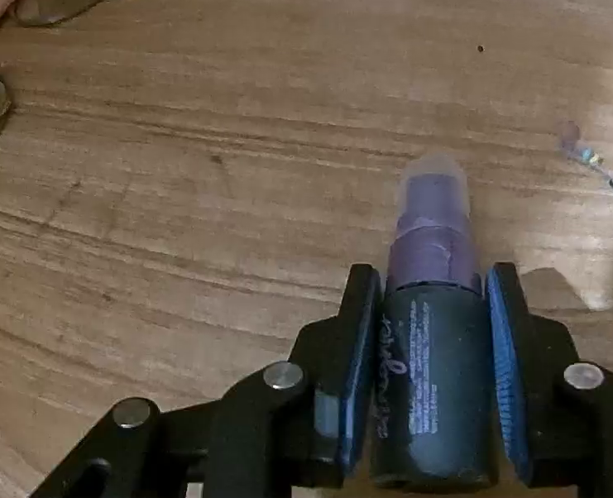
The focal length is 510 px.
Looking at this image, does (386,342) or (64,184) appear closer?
(386,342)

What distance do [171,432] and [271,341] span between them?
0.058 metres

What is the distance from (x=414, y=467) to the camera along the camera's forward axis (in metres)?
0.084

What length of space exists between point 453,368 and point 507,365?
0.012m

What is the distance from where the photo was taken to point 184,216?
16.0 cm

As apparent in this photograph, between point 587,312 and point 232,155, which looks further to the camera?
point 232,155

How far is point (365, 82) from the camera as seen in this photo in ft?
0.601

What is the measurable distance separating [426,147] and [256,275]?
70 millimetres

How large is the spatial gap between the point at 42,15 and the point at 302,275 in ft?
0.704

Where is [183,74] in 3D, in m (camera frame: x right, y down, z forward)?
(-0.053, -0.068, 0.195)

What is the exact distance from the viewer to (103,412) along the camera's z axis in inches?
5.11

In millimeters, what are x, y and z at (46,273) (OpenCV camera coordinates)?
(-87, 12, 154)

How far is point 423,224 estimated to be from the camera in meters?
0.122

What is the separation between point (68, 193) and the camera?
0.170 metres

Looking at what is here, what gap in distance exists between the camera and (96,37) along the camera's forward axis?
21.8 centimetres

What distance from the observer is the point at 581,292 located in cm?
13.0

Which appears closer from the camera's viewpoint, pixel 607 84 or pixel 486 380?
pixel 486 380

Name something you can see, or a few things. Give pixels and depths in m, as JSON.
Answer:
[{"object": "purple cap", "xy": [433, 232], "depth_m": 0.118}]
